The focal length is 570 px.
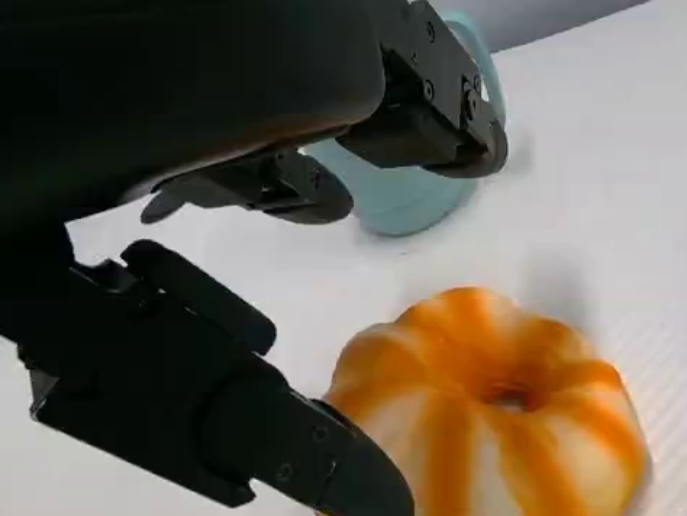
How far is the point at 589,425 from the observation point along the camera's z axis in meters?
0.156

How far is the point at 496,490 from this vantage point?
0.149 meters

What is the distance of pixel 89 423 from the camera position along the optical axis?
0.086m

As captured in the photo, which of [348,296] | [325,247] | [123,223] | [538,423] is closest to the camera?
[538,423]

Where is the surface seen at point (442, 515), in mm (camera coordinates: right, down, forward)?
(26, 69, 150)

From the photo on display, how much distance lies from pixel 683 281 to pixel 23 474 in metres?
0.334

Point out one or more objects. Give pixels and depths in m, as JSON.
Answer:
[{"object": "teal mug", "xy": [419, 189], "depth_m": 0.283}]

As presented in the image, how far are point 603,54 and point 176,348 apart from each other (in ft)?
1.136

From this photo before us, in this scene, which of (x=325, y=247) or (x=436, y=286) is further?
(x=325, y=247)

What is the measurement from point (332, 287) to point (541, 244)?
0.110 metres

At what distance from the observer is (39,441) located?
0.329 meters

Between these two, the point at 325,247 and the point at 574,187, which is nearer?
the point at 574,187

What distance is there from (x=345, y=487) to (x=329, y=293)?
193mm

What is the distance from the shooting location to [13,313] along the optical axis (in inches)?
3.12

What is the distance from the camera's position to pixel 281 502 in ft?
0.738

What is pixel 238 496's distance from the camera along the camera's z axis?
0.099 metres

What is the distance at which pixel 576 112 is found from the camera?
1.034ft

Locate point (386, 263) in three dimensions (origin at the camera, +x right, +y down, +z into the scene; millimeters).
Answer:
(23, 3, 299)
